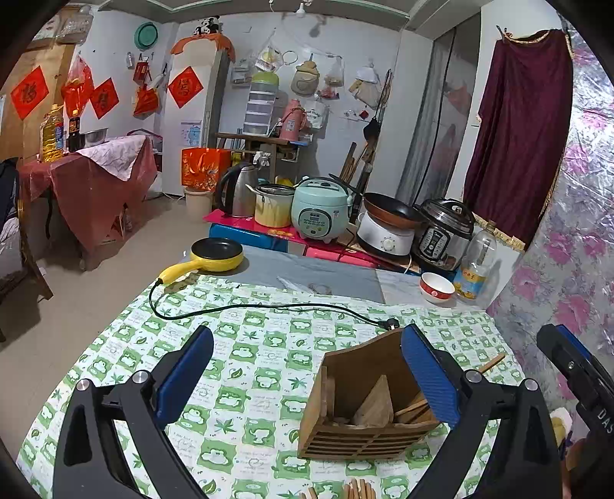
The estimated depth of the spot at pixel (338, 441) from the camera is 8 inches.
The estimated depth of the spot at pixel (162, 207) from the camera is 80 inches.
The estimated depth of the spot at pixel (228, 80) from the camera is 70 inches.
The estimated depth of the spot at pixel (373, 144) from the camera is 78 inches.
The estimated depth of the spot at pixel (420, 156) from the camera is 74 inches.
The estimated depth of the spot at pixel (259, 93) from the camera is 62 inches.
